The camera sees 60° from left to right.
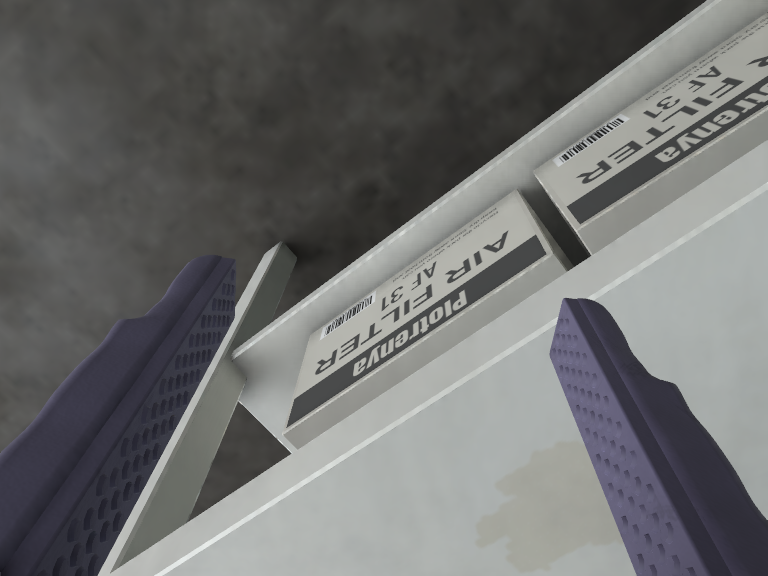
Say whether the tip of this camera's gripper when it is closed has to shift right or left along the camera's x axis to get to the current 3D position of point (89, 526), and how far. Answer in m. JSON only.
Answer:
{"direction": "left", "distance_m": 0.042}

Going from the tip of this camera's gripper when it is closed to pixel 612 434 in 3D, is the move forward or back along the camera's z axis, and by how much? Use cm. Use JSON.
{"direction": "back", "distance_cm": 4.5}

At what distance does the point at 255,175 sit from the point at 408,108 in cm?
28.9

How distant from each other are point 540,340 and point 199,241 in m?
0.98

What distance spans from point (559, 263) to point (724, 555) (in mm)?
471

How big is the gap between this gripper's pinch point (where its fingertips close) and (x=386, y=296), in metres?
0.56

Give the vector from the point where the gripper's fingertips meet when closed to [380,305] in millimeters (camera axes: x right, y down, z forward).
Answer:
(-7, 14, 551)

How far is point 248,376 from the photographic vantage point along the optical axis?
32.80 inches

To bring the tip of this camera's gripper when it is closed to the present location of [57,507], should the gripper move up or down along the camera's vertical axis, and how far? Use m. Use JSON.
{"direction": "down", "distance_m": 0.023}

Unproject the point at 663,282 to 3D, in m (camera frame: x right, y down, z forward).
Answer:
(0.132, -0.003, 0.314)

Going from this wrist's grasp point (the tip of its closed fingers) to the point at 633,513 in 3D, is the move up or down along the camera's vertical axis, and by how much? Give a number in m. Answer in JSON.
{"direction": "down", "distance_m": 0.032}

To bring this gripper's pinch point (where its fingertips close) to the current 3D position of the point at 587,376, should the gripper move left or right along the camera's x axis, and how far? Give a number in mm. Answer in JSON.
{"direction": "right", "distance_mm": 40}

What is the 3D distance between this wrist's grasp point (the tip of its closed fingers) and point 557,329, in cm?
4.1

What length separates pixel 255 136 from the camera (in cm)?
113.2

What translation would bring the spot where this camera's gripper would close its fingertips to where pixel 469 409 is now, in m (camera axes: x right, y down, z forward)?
(0.041, 0.058, 0.178)

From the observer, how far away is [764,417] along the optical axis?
1.123 feet

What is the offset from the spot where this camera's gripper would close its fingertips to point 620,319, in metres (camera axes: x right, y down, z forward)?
(0.112, 0.010, 0.154)

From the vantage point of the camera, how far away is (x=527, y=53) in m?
1.06

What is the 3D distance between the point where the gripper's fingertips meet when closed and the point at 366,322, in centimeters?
54.0

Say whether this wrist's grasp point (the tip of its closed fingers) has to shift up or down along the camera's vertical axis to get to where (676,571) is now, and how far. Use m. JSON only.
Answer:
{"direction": "down", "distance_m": 0.035}
